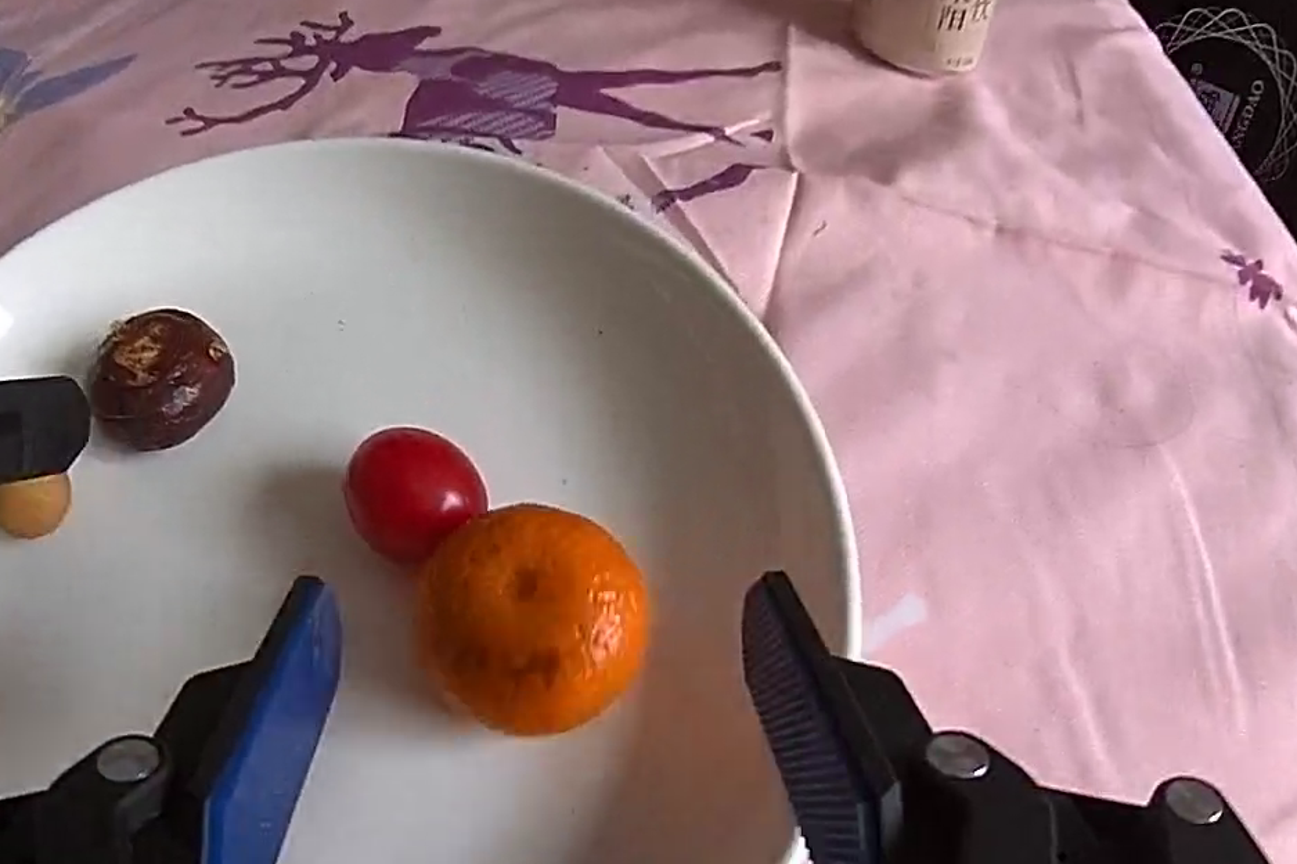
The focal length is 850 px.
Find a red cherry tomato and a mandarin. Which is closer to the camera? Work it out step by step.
Red cherry tomato: pixel (415, 492), depth ≈ 17.2 cm
Mandarin: pixel (533, 619), depth ≈ 14.8 cm
Depths: 14.8 < 17.2
Answer: mandarin
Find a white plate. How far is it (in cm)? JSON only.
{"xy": [422, 208], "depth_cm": 23.7}
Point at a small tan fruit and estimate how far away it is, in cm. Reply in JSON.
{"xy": [28, 506], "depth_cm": 17.8}
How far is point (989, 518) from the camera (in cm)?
19.5
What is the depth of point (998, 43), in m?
0.353
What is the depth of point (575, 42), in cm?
34.1
